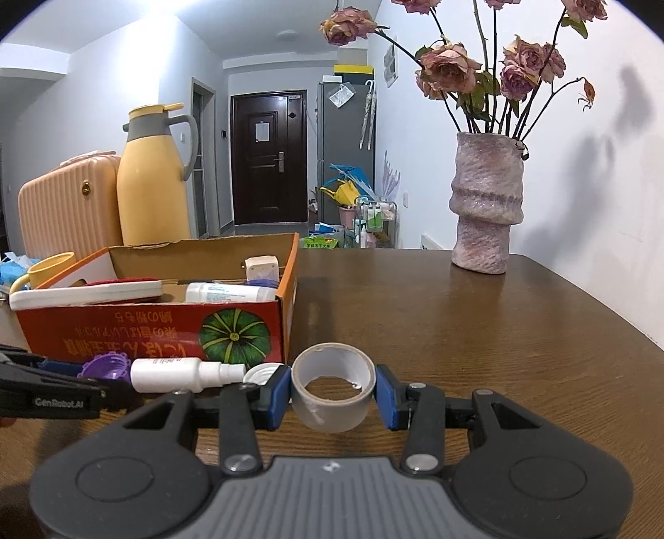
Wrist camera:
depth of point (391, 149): 2.1 meters
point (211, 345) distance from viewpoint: 0.2 meters
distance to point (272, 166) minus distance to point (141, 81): 2.4 meters
